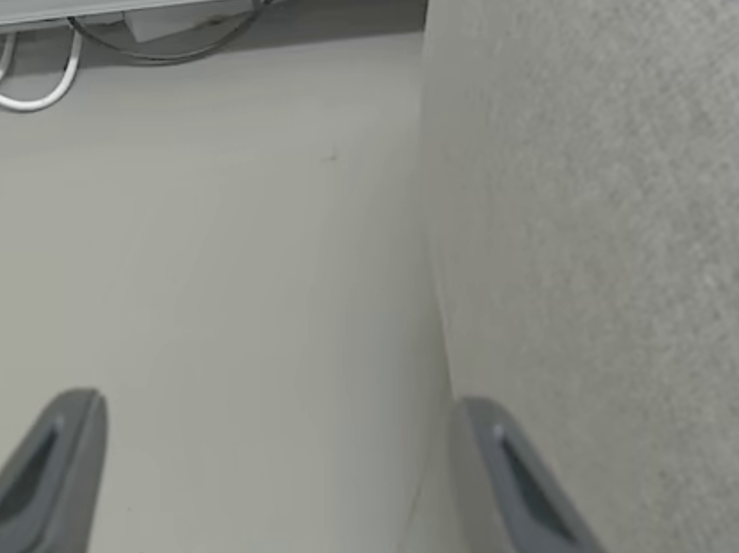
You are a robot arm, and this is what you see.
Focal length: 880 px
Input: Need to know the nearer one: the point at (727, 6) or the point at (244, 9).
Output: the point at (727, 6)
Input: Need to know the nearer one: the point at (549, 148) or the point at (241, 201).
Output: the point at (549, 148)
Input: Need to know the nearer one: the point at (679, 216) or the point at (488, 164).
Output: the point at (679, 216)
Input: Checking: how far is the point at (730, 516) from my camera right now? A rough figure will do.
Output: about 6in
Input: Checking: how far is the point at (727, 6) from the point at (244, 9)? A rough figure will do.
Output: about 25in
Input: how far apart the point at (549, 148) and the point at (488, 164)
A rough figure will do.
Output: about 2in
